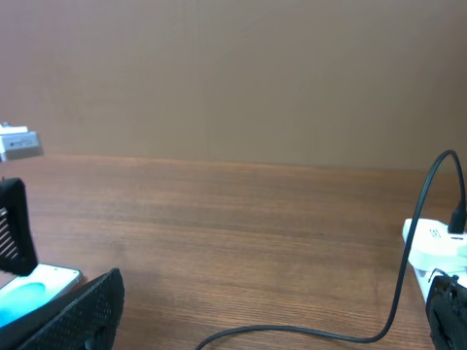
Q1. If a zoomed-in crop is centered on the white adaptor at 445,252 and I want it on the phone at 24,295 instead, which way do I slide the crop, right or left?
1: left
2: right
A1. 1

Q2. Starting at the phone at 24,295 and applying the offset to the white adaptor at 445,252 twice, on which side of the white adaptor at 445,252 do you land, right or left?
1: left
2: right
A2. 2

